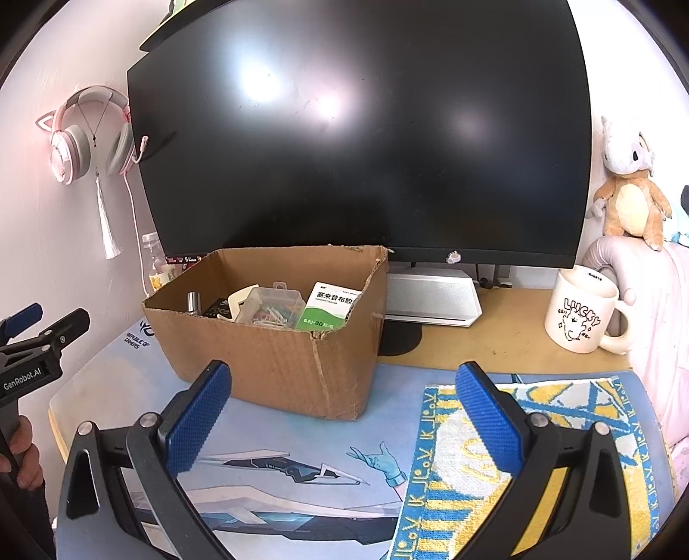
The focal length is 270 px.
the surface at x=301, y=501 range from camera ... 14.5 cm.
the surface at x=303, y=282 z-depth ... 32.9 cm.
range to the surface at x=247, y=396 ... 22.4 cm.
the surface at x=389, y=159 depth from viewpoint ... 24.0 cm.
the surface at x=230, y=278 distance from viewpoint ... 35.9 cm.
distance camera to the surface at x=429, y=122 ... 21.0 cm.
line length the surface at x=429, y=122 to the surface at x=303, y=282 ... 23.4 cm.
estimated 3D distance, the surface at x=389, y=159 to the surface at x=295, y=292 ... 15.8 cm.
